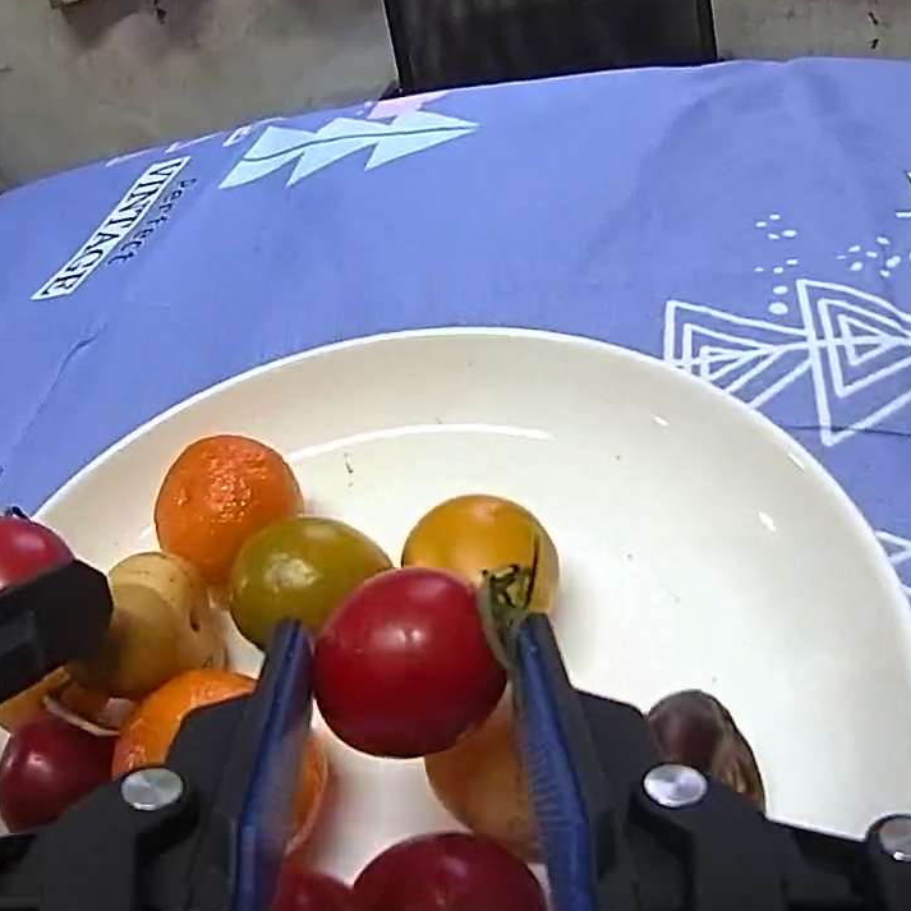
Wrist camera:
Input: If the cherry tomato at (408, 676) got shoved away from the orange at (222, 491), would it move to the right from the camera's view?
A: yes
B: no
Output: A
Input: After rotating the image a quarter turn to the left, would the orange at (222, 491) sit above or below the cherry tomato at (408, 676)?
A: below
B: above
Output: A
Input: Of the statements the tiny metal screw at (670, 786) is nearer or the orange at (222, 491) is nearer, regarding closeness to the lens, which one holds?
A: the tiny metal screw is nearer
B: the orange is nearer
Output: A
